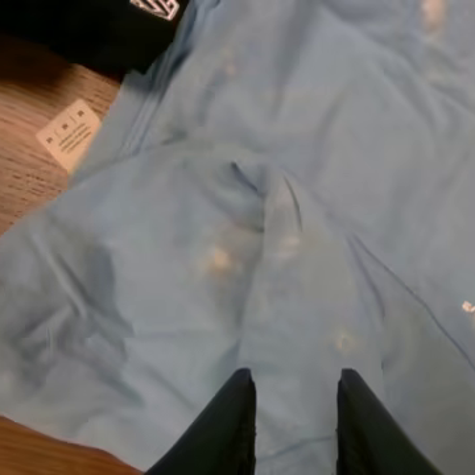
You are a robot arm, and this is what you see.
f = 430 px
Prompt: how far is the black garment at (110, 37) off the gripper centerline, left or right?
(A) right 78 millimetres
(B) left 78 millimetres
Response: (B)

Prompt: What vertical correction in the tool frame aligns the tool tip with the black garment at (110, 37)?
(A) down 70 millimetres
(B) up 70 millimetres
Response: (B)

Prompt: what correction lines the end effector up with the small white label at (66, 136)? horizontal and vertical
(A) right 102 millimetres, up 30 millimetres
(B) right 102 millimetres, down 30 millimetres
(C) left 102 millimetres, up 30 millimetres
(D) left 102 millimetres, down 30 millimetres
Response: (C)

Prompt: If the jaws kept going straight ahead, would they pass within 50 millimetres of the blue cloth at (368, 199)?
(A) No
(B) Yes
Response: (B)

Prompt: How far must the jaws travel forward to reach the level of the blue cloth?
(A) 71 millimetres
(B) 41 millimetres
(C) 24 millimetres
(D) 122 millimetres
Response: (D)

